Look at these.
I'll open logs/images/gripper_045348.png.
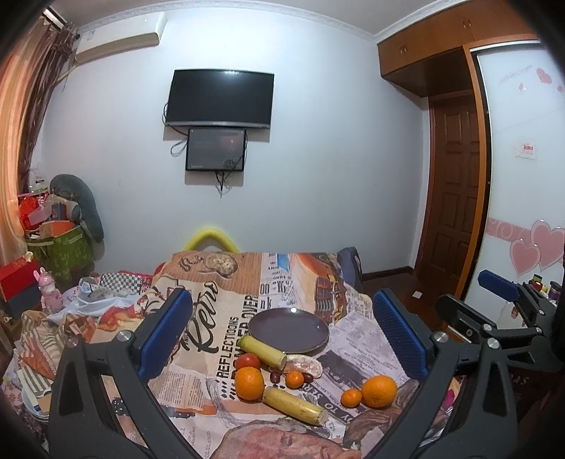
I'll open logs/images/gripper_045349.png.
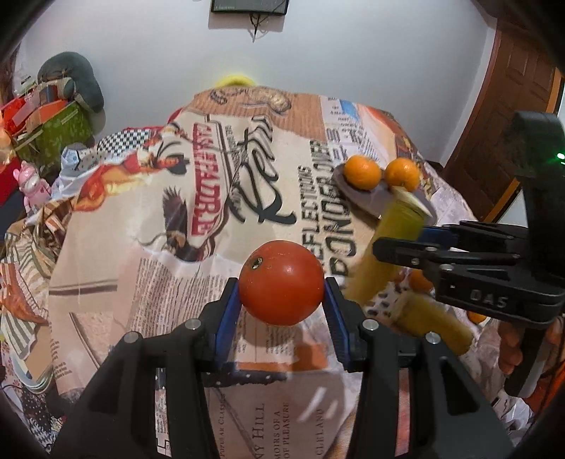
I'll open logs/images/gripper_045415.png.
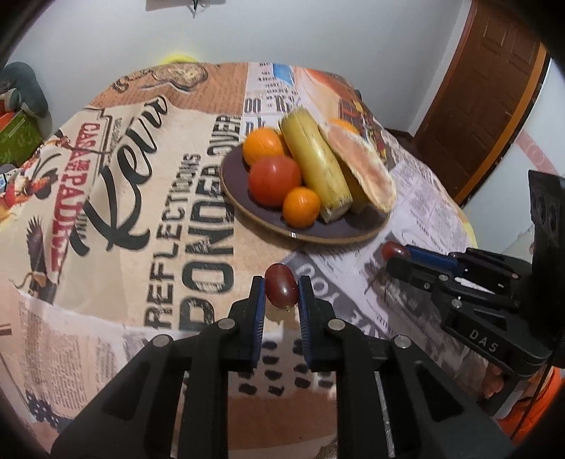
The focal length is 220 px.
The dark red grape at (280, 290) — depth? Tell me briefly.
Estimated at 12 cm.

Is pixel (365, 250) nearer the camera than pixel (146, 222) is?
no

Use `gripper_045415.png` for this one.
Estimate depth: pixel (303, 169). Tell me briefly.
Roughly 19 cm from the viewpoint.

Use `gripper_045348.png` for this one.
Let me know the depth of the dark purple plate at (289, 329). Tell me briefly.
Somewhere near 51 cm.

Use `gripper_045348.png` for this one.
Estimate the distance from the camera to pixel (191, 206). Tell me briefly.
Maybe 143 cm.

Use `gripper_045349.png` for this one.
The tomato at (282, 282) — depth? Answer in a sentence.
The camera is 10 cm from the tomato at (282, 282).

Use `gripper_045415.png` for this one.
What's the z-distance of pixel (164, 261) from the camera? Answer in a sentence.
Pixel (164, 261) sits about 16 cm away.

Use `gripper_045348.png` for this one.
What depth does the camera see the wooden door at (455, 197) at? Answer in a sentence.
It's about 160 cm away.

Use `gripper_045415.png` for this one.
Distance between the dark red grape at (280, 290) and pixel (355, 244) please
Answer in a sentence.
My estimate is 12 cm.

